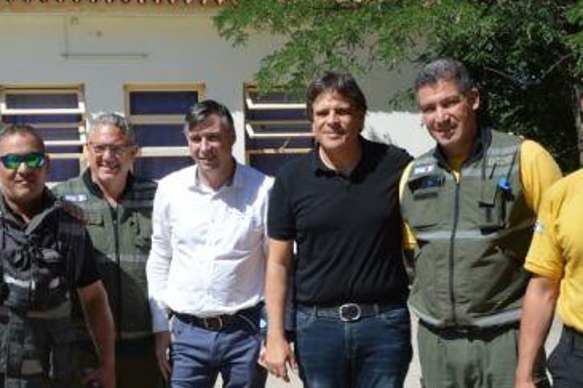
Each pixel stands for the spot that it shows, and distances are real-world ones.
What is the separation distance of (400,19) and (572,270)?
26.2ft

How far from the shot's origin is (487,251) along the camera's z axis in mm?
3514

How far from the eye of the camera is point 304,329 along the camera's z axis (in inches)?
151

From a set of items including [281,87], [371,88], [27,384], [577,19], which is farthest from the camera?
[371,88]

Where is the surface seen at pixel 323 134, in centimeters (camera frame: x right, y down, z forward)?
(12, -22, 375)

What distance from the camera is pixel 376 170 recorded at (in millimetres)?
3824

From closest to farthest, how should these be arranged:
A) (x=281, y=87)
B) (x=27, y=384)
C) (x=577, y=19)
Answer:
(x=27, y=384) → (x=577, y=19) → (x=281, y=87)

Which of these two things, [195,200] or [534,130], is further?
[534,130]

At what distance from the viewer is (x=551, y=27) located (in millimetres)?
11576

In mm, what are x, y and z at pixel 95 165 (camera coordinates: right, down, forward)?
(-812, -119, 4043)

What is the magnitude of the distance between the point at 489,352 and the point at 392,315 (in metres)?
0.41

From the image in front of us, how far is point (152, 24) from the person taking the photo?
1440 centimetres

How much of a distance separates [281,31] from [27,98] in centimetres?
419

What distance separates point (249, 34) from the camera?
14.5 m

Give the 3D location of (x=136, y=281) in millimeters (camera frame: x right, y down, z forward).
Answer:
(-647, 366, 4068)

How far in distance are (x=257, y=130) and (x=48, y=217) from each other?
446 inches

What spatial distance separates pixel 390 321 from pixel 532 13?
332 inches

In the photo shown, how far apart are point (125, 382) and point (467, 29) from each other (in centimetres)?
773

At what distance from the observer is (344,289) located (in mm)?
3729

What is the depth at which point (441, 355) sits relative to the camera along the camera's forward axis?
11.8 ft

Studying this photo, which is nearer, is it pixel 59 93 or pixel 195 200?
pixel 195 200

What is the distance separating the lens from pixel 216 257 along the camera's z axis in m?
3.95
